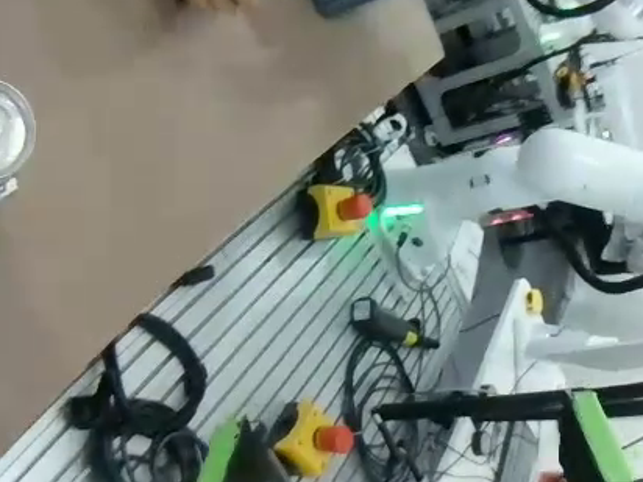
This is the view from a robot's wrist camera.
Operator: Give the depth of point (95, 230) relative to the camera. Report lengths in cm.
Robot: 46 cm.
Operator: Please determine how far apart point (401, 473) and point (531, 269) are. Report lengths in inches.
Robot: 134 in.
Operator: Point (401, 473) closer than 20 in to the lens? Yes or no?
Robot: No.
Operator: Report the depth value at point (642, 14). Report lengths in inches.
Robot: 33 in.
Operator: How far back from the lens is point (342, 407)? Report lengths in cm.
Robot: 88 cm.
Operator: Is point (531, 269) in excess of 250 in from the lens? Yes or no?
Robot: No.
